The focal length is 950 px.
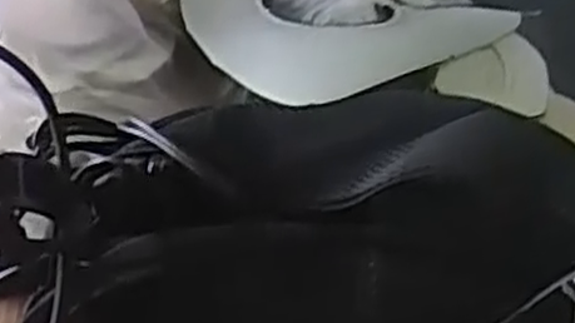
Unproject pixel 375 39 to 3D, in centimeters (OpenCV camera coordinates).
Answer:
(4.9, -6.9, 53.7)

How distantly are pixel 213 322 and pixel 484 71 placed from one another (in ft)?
0.74

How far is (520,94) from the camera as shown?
1.571 feet

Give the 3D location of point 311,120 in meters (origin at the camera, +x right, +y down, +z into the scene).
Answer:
(0.011, -0.019, 0.449)

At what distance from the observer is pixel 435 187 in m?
0.39

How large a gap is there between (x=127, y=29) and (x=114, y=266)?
0.26 meters

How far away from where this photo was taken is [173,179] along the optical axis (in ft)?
1.34

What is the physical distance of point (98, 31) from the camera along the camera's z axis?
0.58 m

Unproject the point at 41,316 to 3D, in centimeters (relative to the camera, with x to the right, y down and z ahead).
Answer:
(-9.9, 6.2, 38.1)

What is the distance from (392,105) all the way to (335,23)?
0.352ft

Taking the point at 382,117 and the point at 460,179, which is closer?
the point at 460,179

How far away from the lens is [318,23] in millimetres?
538

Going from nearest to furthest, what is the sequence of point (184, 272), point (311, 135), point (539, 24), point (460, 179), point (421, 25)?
point (184, 272) < point (460, 179) < point (311, 135) < point (421, 25) < point (539, 24)

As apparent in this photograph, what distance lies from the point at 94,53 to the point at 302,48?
130mm

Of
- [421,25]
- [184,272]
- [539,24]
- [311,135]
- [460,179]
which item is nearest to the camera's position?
[184,272]

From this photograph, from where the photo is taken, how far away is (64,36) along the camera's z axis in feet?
1.88

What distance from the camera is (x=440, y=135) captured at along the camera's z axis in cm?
41.9

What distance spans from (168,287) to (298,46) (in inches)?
8.32

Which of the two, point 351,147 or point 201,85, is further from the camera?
point 201,85

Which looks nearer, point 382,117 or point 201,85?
point 382,117

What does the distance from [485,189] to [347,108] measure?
3.51 inches

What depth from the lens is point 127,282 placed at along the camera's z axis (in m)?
0.36

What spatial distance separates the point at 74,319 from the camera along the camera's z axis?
1.220 feet
